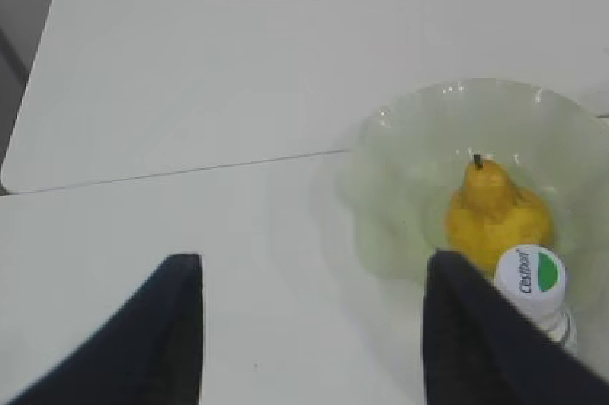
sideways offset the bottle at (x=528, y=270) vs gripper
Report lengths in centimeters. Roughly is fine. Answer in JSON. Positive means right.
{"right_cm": 10}
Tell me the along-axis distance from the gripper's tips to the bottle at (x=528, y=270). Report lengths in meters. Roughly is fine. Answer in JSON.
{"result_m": 0.19}
